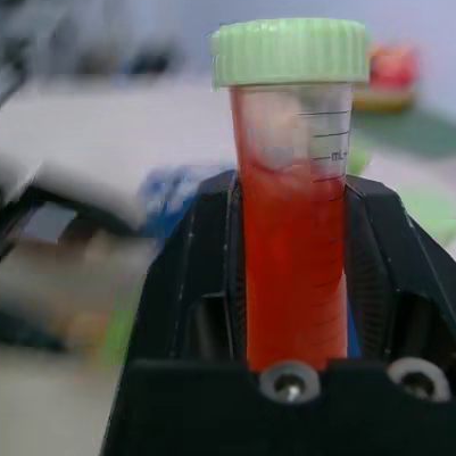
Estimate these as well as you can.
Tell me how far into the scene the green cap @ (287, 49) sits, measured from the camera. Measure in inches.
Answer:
It's 3 in away.
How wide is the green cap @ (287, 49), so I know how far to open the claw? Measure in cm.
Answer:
Somewhere near 1 cm.
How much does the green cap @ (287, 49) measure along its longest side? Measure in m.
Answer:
I make the green cap @ (287, 49) about 0.03 m.
